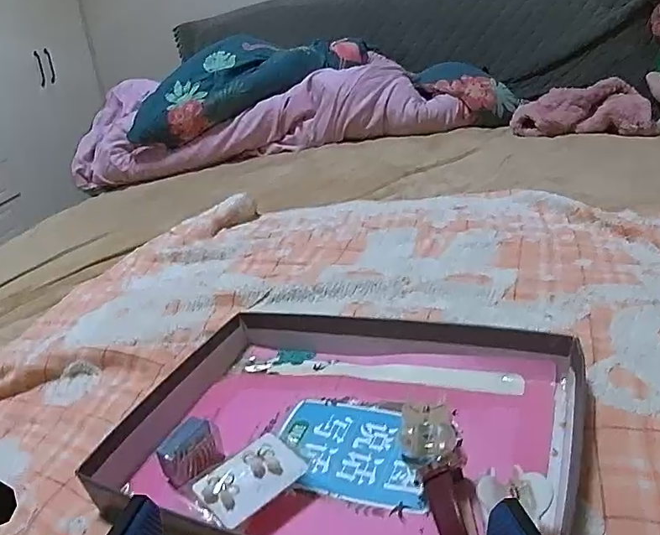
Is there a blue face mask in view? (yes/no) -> no
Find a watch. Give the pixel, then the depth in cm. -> (452, 501), 23.8 cm
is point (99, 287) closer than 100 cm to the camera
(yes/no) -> yes
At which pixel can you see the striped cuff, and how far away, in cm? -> striped cuff not found
